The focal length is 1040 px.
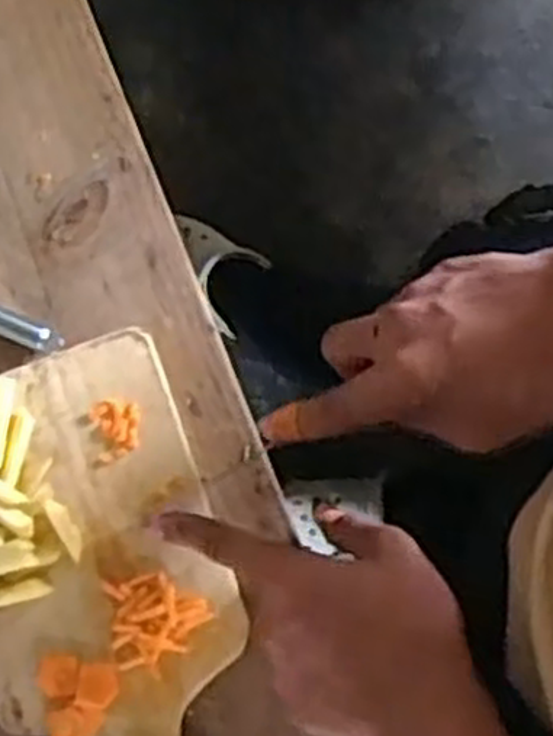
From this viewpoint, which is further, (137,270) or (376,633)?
(137,270)

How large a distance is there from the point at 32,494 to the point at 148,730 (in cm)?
13.5

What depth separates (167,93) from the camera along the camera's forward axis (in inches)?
53.86

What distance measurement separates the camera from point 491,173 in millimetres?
1417

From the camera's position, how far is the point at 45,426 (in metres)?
0.578

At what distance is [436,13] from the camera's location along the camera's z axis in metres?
1.433

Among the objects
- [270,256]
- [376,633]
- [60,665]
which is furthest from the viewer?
[270,256]

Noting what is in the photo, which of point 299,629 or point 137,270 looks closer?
point 299,629

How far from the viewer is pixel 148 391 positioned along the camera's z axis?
589mm

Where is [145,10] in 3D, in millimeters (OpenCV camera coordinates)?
(-178, -492, 1366)

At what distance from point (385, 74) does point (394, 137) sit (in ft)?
0.305

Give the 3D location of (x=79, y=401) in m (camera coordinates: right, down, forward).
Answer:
(-0.111, 0.018, 0.582)

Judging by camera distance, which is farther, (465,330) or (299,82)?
(299,82)

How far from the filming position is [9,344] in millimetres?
597

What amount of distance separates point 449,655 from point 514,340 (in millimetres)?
136

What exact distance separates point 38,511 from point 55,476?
2.0 cm

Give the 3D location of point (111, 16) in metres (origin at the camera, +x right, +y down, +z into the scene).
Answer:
(-0.223, -0.477, 1.346)

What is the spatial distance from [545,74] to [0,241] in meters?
1.034

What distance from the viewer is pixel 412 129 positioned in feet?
4.663

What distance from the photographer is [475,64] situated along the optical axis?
143.3 centimetres

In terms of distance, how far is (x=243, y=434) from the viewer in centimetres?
60.4

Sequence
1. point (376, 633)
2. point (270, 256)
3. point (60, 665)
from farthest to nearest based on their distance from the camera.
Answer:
point (270, 256), point (60, 665), point (376, 633)

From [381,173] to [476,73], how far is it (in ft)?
0.660
